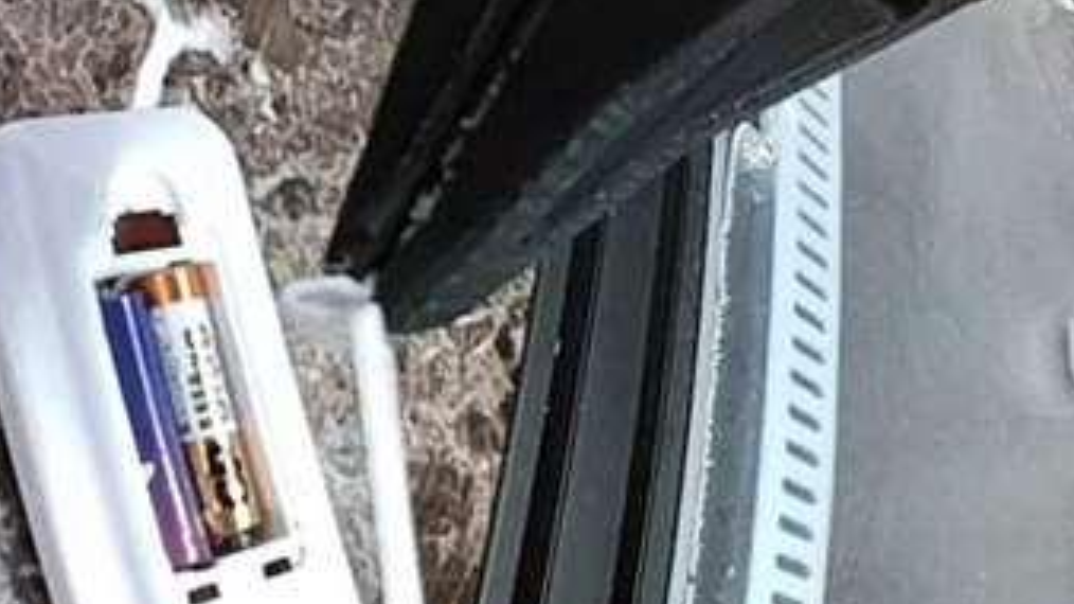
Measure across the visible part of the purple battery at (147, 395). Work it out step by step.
Physical span: about 4.3 cm
Endpoints: (121, 292), (190, 566)
Span in pixels = sqrt((190 - 121)^2 + (566 - 292)^2) = 283 px
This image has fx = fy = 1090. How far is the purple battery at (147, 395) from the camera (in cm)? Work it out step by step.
Distance from the camera = focal length * physical span / span in pixels = 1090 * 4.3 / 283 = 16.6 cm
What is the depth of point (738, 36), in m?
0.08
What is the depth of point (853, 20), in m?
0.11
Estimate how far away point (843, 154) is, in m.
0.36
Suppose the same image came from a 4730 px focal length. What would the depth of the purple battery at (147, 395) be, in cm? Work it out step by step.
Distance from the camera = focal length * physical span / span in pixels = 4730 * 4.3 / 283 = 71.9 cm
